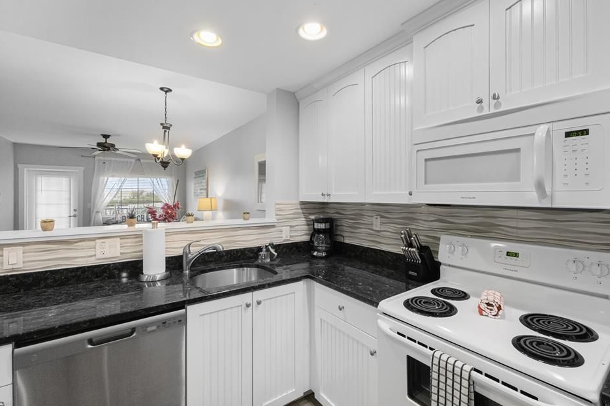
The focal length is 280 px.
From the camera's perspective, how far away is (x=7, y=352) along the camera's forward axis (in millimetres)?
1131

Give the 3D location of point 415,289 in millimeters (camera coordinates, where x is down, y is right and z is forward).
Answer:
(465, 595, 1500)

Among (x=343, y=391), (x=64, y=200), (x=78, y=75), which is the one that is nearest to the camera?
(x=343, y=391)

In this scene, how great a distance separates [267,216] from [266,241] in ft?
0.75

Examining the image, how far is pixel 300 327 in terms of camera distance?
6.20ft

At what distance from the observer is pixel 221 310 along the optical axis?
1.58 metres

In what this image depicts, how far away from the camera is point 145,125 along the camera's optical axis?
15.5 ft

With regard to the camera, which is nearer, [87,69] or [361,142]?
[361,142]

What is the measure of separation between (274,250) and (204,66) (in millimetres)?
1483

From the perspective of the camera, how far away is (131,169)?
6921 mm

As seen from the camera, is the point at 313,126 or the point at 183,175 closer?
the point at 313,126

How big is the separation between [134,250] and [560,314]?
2296mm

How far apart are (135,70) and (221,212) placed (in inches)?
116

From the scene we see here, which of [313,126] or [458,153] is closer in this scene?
[458,153]

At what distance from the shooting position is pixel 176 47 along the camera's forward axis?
173 centimetres

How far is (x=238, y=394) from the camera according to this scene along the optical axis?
167 centimetres

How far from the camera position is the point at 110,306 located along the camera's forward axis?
1387 mm

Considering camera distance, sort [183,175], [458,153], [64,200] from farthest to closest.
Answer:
[183,175] > [64,200] > [458,153]

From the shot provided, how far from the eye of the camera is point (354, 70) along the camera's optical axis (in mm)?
1887

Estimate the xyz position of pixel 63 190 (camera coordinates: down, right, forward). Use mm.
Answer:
(-270, -5193, 6270)

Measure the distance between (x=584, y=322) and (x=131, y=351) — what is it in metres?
1.95

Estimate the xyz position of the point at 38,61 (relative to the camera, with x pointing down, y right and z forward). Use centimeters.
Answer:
(-118, -220, 239)

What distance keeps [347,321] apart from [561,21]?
5.31ft
